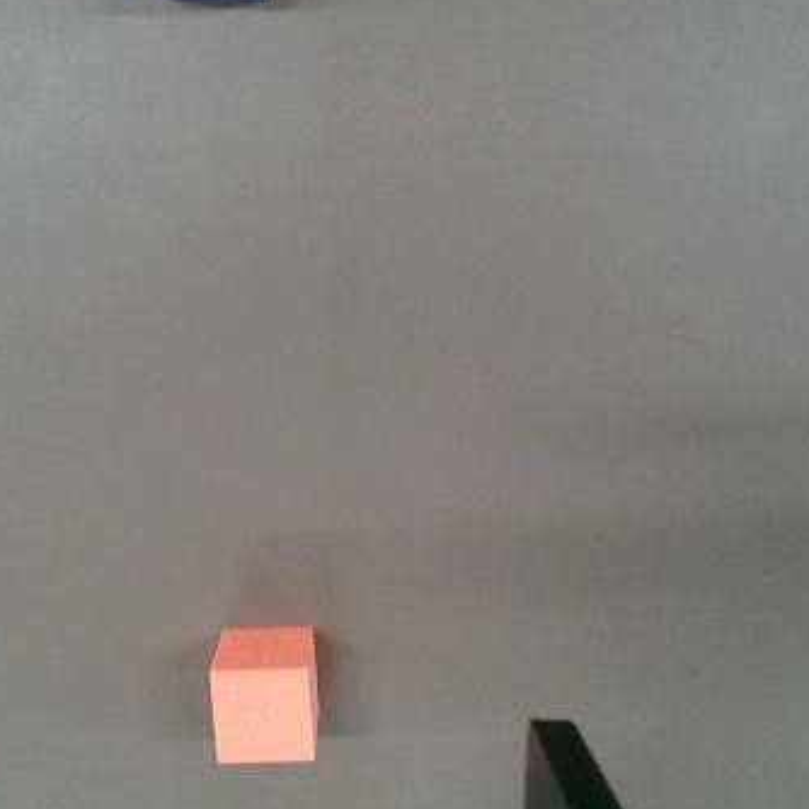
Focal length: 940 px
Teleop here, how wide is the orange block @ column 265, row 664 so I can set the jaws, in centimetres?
6.3 cm.
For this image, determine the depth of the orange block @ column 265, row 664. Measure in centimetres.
57.4 cm.
